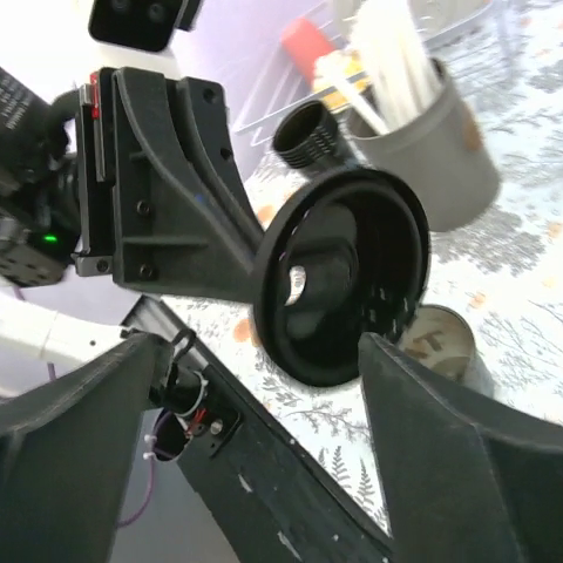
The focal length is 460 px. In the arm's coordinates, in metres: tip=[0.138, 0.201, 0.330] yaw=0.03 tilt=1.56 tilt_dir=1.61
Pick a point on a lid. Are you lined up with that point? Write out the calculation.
Lid: at (353, 231)
Where the gripper would land if it went straight down: (528, 523)
Error right in the image ≈ 0.028 m, after correcting for the viewing angle (in raw pixels, the point is left of the landing spot)
Error up in the image ≈ 0.059 m
Image right, in the arm's axes = (cos(yaw), sin(yaw)) = (cos(0.03), sin(0.03)) = (1.000, 0.030)
Image up, in the arm's axes = (-sin(yaw), cos(yaw)) = (-0.030, 1.000)
Move = error right × image right + error up × image up = 0.028 × (1.000, 0.030) + 0.059 × (-0.030, 1.000) = (0.026, 0.060) m
Target = tip + move = (0.138, 0.201) + (0.026, 0.060) = (0.164, 0.261) m
Distance to move = √(0.026² + 0.060²) = 0.065 m
Lined up (within 0.02 m)? 0.065 ≥ 0.02, so no
